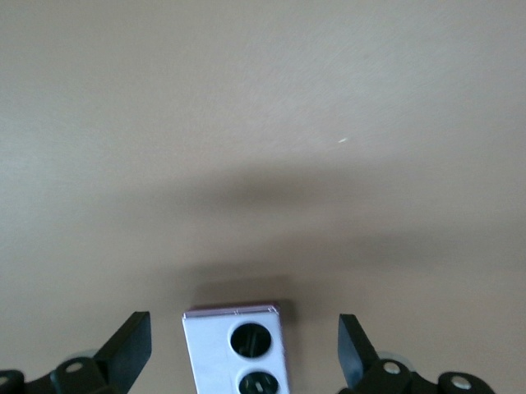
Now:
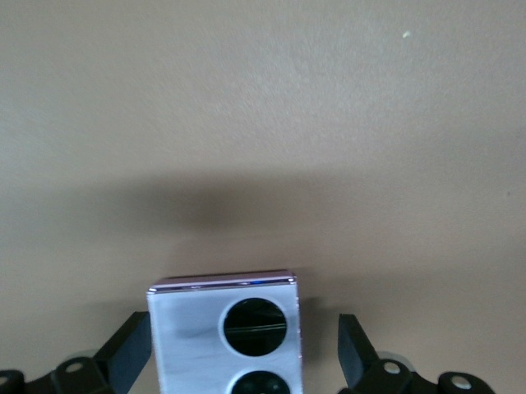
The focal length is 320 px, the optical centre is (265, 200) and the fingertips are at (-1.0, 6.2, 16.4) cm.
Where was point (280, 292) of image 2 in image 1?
[267, 319]
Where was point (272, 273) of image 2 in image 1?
[263, 305]
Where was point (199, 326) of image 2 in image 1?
[214, 340]
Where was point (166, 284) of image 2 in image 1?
[193, 311]
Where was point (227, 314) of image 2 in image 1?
[232, 333]
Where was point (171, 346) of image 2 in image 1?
[197, 354]
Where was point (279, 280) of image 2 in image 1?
[266, 310]
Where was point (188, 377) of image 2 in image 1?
[210, 375]
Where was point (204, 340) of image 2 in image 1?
[218, 349]
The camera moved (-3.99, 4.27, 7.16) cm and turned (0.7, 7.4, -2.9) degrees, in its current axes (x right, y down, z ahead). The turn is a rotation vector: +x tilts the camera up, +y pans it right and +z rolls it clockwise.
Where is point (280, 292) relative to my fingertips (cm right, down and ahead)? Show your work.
Match in image 1: (267, 319)
Lens distortion: small
Without the rotation = (267, 319) rotated by (-0.7, -7.4, 2.9) degrees = (219, 323)
Disparity in x = 219 - 280 = -61 px
Pixels from centre = 219 - 265 = -46 px
Depth = (focal length * move right - pixels from centre * move ahead) / disparity = (320 * (-3.99) - (-46) * 7.16) / (-61) = (-1276.8 - (-329.36)) / (-61) = -947.44 / (-61) = 15.5 cm
Right of the camera = (x - centre x) * depth / focal length = (280 - 265) * 15.5 / 320 = 0.7 cm
Down from the camera = (y - centre y) * depth / focal length = (292 - 200) * 15.5 / 320 = 4.5 cm
Offset = (right, down, depth) - fingertips = (0.7, 4.5, 15.5) - (-1.0, 6.2, 16.4) = (1.7, -1.7, -0.9) cm
Between the fingers? maybe
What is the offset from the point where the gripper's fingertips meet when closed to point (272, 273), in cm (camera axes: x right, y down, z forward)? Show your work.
Match in image 1: (263, 305)
Lens distortion: small
Without the rotation = (263, 305) rotated by (-0.7, -7.4, 2.9) degrees = (216, 309)
Disparity in x = 216 - 272 = -56 px
Pixels from centre = 216 - 265 = -49 px
Depth = (focal length * move right - pixels from centre * move ahead) / disparity = (320 * (-3.99) - (-49) * 7.16) / (-56) = (-1276.8 - (-350.84)) / (-56) = -925.96 / (-56) = 16.5 cm
Right of the camera = (x - centre x) * depth / focal length = (272 - 265) * 16.5 / 320 = 0.4 cm
Down from the camera = (y - centre y) * depth / focal length = (273 - 200) * 16.5 / 320 = 3.8 cm
Offset = (right, down, depth) - fingertips = (0.4, 3.8, 16.5) - (-1.0, 6.2, 16.4) = (1.4, -2.4, 0.1) cm
Between the fingers? no
